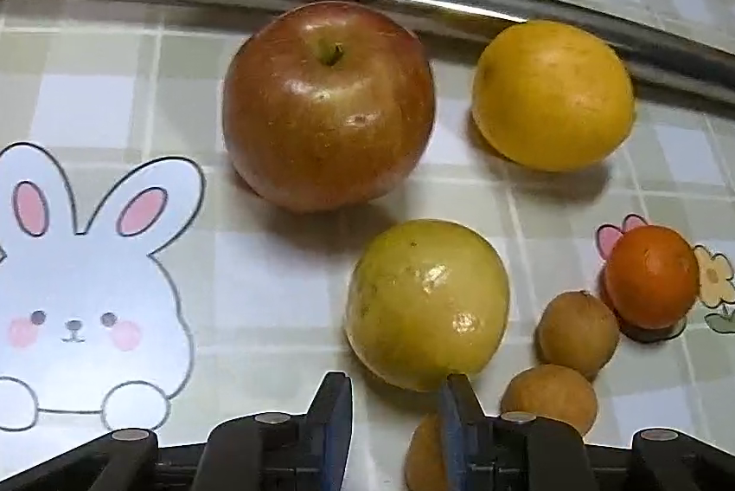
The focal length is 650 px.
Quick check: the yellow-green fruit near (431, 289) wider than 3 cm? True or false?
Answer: True
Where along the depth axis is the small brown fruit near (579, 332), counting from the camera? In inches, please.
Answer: 7.7
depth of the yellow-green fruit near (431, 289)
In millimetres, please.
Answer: 164
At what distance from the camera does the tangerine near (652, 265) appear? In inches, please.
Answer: 8.3
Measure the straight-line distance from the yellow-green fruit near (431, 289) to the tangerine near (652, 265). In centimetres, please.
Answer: 9.3
